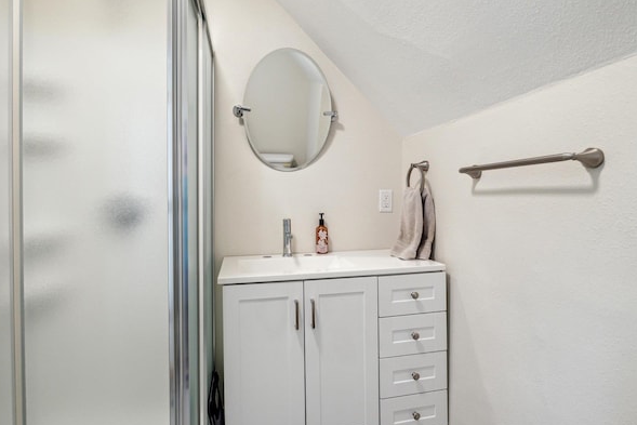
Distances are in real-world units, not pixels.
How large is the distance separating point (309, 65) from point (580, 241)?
139 cm

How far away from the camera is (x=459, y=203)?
4.08 ft

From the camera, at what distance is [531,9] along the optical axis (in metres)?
0.74

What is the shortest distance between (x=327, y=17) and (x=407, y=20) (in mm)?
448

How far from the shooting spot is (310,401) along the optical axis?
116cm

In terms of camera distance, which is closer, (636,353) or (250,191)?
(636,353)

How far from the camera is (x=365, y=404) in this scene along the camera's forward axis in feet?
3.97

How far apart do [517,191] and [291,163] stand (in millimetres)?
1019

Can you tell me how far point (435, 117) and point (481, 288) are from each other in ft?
2.44

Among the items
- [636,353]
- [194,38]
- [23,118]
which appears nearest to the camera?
[23,118]

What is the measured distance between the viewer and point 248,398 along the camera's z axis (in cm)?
111

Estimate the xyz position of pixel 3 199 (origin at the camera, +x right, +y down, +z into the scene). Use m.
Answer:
(-0.47, -0.02, 0.45)

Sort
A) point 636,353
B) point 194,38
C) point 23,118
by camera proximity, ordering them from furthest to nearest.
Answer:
point 194,38 > point 636,353 > point 23,118

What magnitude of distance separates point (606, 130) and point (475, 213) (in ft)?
1.60

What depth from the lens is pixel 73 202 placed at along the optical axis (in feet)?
1.94

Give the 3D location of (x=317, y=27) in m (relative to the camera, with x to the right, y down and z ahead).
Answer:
(0.00, -0.89, 1.44)

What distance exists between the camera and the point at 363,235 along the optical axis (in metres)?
1.67

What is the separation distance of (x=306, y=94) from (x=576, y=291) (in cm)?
139

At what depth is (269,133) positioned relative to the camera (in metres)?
1.55

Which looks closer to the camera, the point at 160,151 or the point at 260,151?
the point at 160,151

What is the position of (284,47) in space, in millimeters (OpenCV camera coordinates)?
(-176, -871, 1573)

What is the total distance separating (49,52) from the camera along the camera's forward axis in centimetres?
55

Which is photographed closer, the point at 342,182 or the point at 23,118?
the point at 23,118
